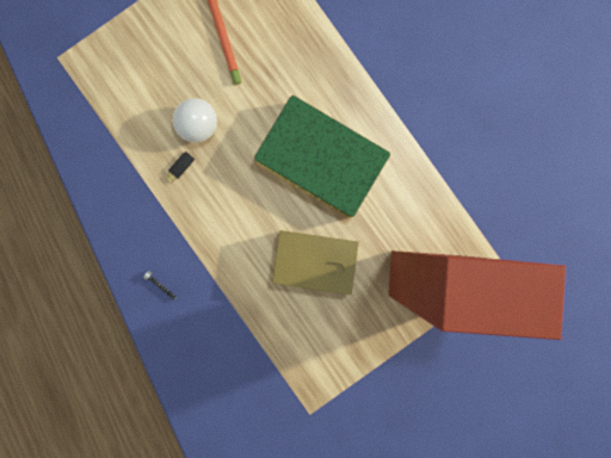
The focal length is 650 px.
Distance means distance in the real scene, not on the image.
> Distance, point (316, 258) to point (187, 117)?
roughly 168 millimeters
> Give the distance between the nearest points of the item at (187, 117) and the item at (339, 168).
roughly 45 millimeters
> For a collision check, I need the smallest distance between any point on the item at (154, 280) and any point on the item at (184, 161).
roughly 84 millimeters
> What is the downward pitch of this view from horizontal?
roughly 89°
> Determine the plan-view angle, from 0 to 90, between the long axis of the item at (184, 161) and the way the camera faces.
roughly 39°
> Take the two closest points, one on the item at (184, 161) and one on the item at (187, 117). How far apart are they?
roughly 12 millimeters
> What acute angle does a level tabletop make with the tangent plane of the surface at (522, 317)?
roughly 0°
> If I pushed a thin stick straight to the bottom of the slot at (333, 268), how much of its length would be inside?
roughly 4 millimeters
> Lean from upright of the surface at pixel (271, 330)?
roughly 90°
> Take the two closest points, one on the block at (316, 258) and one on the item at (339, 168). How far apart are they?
roughly 21 millimeters
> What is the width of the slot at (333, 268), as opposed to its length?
roughly 10 millimeters
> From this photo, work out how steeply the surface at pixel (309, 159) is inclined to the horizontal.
roughly 0°
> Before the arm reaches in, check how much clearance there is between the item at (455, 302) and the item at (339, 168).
roughly 48 millimeters
